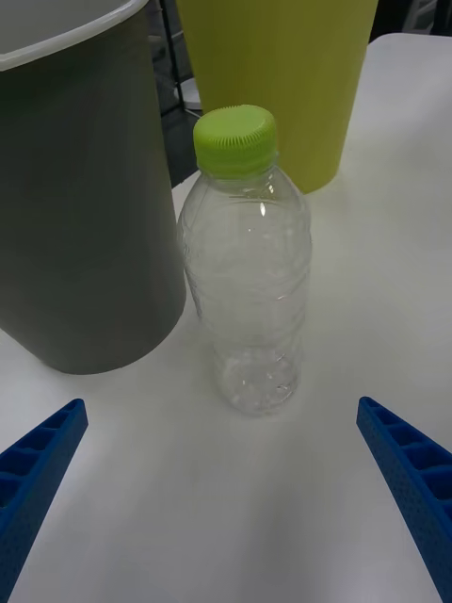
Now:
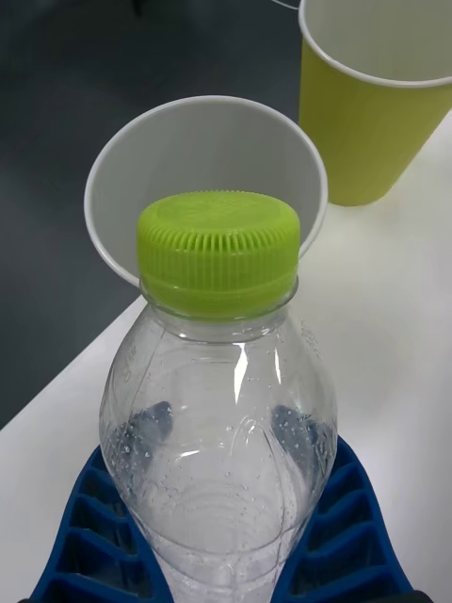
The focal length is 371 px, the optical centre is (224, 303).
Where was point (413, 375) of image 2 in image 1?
[413, 392]
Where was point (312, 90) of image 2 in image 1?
[187, 22]
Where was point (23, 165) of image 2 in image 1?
out of view
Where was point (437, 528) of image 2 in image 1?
out of view
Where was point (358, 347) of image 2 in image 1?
[313, 359]
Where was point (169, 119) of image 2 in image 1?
out of view
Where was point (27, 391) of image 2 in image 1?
out of view
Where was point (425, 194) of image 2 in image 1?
[378, 177]
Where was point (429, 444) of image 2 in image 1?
out of view
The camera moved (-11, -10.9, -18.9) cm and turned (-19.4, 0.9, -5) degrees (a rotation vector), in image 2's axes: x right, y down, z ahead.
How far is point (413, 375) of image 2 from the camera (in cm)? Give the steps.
In image 1: (413, 392)
Lens distortion: small
With the camera's turn undone = (413, 392) rotated by (19.4, -0.9, 5) degrees = (398, 280)
Parallax in y = 280 - 375 = -95 px
Pixels from centre = 280 - 303 = -23 px
Depth = (focal length * move down - pixels from centre * move ahead) / parallax = (371 * (-10.9) - (-23) * (-18.9)) / (-95) = (-4043.9 - 434.7) / (-95) = -4478.6 / (-95) = 47.1 cm
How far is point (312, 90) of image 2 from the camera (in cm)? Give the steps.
In image 1: (187, 22)
Lens distortion: small
With the camera's turn undone = (187, 22) rotated by (19.4, -0.9, 5) degrees = (206, -263)
Parallax in y = -263 - 90 = -353 px
Pixels from centre = -263 - 303 = -566 px
Depth = (focal length * move down - pixels from centre * move ahead) / parallax = (371 * (-10.9) - (-566) * (-18.9)) / (-353) = (-4043.9 - 10697.4) / (-353) = -14741.3 / (-353) = 41.8 cm
